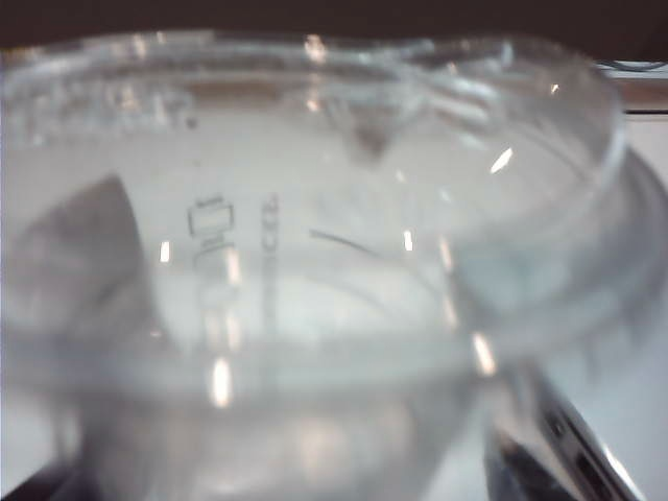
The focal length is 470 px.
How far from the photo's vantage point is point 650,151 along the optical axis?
1.252 ft

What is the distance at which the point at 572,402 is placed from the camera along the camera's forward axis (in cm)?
13.4

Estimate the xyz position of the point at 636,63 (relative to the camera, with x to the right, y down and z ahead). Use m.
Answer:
(0.347, -0.224, 0.562)

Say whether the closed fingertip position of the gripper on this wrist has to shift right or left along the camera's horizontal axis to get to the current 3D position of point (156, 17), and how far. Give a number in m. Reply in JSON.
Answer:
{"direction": "left", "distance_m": 0.160}

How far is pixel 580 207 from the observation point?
295 millimetres

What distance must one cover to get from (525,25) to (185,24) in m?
0.348

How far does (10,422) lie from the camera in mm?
139

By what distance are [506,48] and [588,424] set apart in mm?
488

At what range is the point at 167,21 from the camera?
43.6 cm

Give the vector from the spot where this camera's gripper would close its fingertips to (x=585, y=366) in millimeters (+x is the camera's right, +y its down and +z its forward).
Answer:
(84, -3, 51)

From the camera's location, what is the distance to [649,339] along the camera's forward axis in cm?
15.9

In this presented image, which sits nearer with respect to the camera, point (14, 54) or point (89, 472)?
point (89, 472)

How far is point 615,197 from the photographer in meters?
0.309

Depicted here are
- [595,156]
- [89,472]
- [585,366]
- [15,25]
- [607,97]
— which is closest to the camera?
[89,472]

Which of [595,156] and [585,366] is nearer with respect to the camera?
[585,366]

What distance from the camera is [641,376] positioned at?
0.474 ft

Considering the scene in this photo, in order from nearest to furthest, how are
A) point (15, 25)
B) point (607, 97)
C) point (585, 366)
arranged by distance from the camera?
point (585, 366), point (15, 25), point (607, 97)

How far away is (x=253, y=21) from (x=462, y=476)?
44.0cm

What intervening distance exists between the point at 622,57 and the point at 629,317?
1.671 ft

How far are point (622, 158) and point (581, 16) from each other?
23.7 cm

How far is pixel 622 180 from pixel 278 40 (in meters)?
0.330

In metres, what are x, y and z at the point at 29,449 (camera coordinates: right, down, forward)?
(-0.087, 0.055, 0.132)

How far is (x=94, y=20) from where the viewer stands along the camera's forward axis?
42.4 centimetres

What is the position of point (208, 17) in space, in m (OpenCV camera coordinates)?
(-0.125, -0.217, 0.441)

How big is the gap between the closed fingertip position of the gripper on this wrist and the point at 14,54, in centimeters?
48.9
